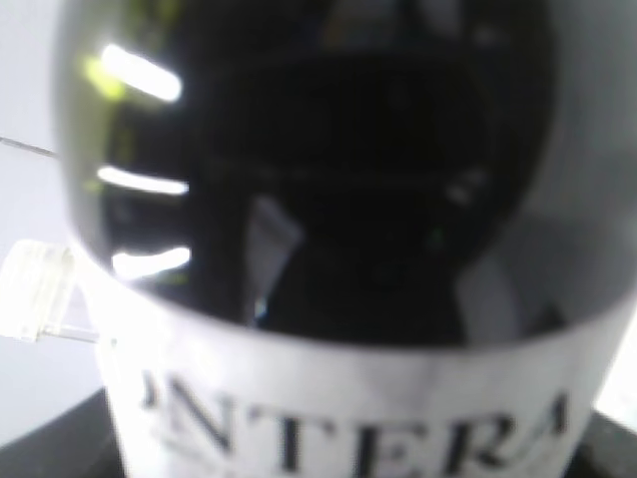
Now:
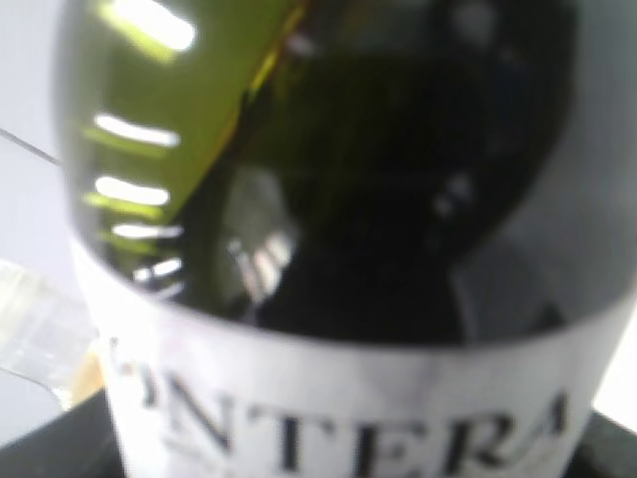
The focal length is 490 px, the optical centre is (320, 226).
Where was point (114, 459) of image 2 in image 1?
on the gripper
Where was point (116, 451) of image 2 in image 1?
on the gripper
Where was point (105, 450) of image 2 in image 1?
on the gripper
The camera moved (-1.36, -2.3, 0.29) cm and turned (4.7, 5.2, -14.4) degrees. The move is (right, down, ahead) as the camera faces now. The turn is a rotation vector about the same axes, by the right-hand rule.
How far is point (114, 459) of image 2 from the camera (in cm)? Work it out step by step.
In image 1: it moves with the camera, so can't triangulate
Depth by eye: about 6.9 cm
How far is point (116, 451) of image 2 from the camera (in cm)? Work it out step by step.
In image 1: it moves with the camera, so can't triangulate
Depth by eye: about 7.0 cm
